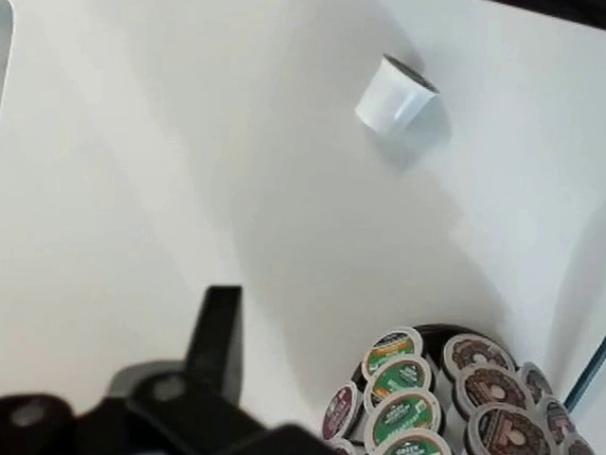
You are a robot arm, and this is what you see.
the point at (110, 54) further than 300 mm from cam Yes.
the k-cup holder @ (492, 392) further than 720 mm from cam No.
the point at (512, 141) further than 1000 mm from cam No.
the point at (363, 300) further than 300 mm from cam Yes.
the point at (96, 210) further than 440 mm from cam Yes.
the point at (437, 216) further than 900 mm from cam No.
